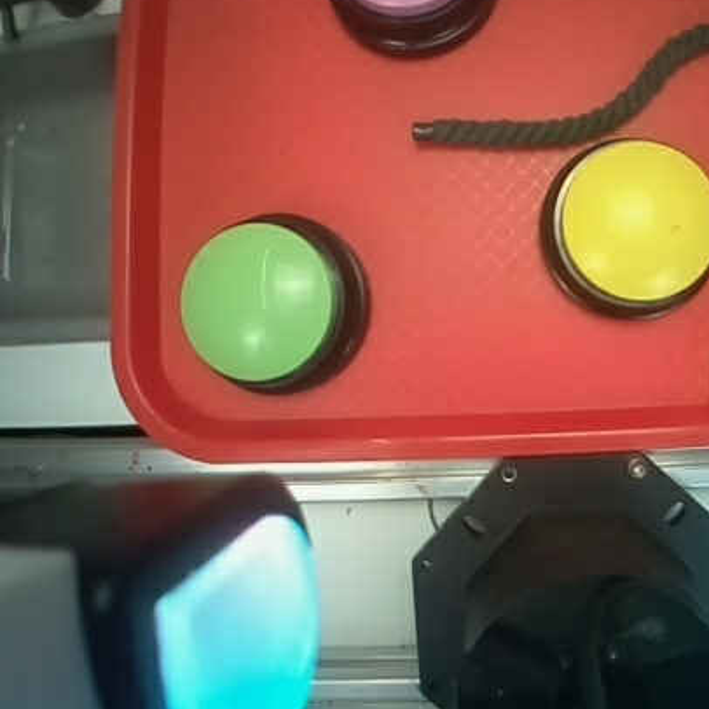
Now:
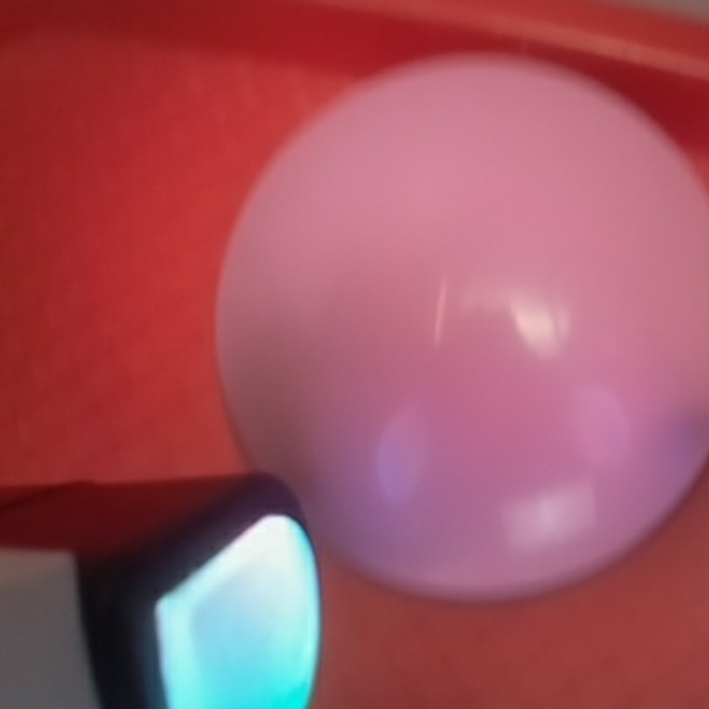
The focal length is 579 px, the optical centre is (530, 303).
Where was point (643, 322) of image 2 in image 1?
out of view
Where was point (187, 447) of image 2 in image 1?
[320, 47]
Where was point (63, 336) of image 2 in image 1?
[263, 25]
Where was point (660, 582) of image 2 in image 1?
[496, 48]
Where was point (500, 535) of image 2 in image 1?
out of view
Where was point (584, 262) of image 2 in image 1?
out of view
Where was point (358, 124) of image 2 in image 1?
out of view
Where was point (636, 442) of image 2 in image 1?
out of view
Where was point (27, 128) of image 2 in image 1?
out of view
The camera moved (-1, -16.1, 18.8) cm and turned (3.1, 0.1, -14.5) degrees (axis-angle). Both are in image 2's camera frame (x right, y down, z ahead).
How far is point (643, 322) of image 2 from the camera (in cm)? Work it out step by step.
In image 1: out of view, so can't triangulate
Depth by eye ≈ 7.3 cm
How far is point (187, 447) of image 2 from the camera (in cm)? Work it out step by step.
In image 1: (320, 47)
Lens distortion: too large to triangulate
Depth by eye ≈ 10.1 cm
